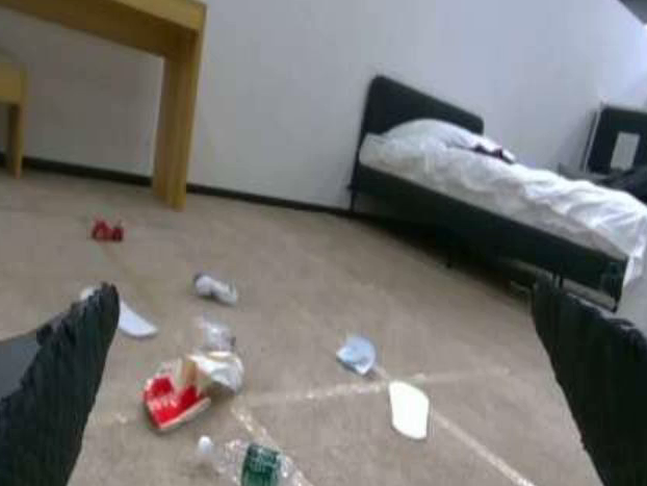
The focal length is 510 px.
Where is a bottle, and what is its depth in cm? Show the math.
Position in the image: (260, 468)
Edge pixels: (197, 451), (293, 483)
Size in pixels = sqrt((293 - 197)^2 + (483 - 451)^2) = 101 px
Actual size ≈ 18.4 cm
Distance from the camera = focal length * actual size / size in pixels = 510 * 18.4 / 101 = 92.9 cm
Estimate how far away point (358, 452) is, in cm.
109.3
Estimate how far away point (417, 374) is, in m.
1.552
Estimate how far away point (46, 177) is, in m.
2.542
